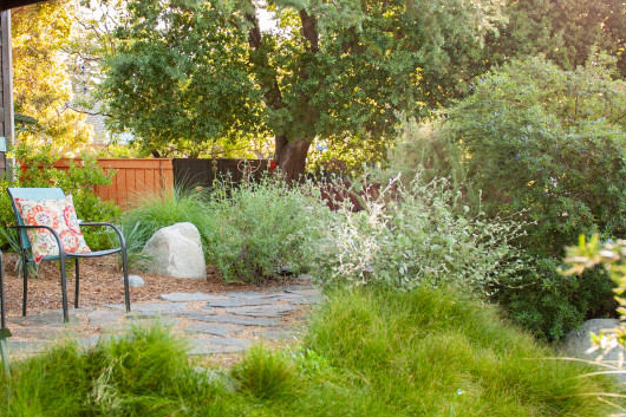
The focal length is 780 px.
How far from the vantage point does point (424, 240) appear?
18.4ft

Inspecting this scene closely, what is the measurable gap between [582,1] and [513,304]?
9.38 meters

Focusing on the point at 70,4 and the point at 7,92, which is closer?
the point at 7,92

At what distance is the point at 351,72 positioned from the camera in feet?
42.5

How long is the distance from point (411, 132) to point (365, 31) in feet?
16.7

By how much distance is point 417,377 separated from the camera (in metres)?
4.03

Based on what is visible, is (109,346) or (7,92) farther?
(7,92)

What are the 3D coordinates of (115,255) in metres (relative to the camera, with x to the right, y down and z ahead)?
(-2.07, 0.49, 8.02)

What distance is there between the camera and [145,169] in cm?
1312

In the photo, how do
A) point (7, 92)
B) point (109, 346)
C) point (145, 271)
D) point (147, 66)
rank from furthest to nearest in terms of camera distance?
point (147, 66) → point (7, 92) → point (145, 271) → point (109, 346)

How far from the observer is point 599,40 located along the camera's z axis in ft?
44.3

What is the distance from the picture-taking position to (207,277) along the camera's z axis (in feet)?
24.8

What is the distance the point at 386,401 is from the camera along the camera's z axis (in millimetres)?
3627

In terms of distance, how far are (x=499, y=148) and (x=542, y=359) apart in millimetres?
2482

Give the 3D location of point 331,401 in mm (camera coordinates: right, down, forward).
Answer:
(74, 830, 3417)

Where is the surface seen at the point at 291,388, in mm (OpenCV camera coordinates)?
(-98, 767, 3370)

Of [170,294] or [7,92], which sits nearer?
[170,294]

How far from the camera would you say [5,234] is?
284 inches

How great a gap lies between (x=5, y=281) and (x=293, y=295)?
252 cm

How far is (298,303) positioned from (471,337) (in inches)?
61.2

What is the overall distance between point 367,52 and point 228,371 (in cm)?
1000

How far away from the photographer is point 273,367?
133 inches

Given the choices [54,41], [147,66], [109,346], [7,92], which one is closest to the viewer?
[109,346]
